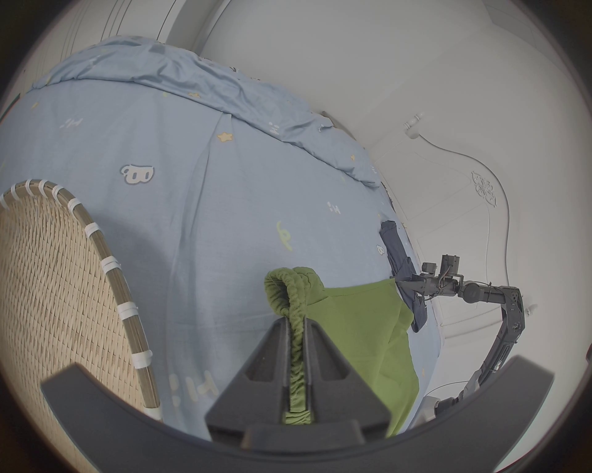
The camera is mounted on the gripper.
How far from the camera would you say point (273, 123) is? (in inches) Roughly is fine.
15 inches

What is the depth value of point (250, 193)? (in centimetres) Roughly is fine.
26 centimetres

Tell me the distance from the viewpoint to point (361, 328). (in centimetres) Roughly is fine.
24 centimetres

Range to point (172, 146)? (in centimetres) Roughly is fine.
20 centimetres

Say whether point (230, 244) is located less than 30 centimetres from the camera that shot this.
Yes

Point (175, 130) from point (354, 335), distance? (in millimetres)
467 millimetres

